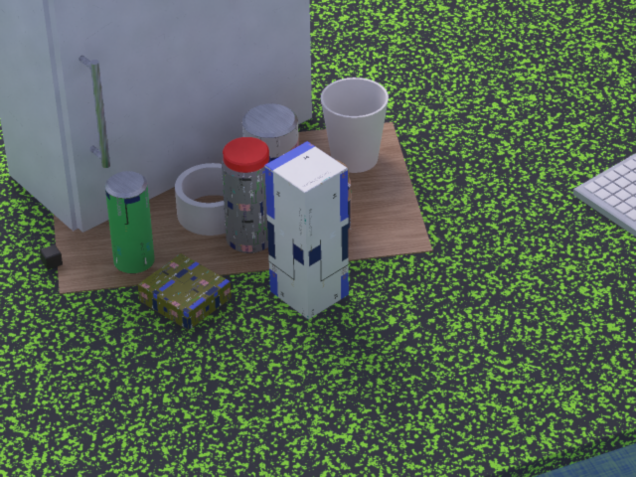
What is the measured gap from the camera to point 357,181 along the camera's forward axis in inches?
100.56

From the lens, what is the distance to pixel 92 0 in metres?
2.281

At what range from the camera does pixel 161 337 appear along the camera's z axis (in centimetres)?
232.7

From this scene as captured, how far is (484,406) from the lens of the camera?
222.6 cm

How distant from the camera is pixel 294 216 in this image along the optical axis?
2.257m

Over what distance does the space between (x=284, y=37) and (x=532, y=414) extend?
653 mm

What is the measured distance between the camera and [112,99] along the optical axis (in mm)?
2388

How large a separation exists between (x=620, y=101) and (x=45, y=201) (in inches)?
32.77

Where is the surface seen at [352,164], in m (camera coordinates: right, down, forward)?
(0.047, -0.101, 2.557)

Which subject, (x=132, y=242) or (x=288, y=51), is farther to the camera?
(x=288, y=51)

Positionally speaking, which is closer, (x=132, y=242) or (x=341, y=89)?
(x=132, y=242)

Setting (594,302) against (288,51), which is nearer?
(594,302)

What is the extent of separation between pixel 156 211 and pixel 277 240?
0.857ft

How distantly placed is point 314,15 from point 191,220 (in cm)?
54.1

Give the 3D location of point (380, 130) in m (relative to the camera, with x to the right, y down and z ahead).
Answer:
(0.084, -0.146, 2.535)

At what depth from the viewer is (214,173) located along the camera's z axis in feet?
8.242

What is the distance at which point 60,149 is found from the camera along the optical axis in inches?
94.50

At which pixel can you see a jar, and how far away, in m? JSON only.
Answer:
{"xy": [245, 194], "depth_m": 2.371}

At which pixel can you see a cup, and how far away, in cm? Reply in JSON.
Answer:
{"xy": [355, 121], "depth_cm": 249.6}
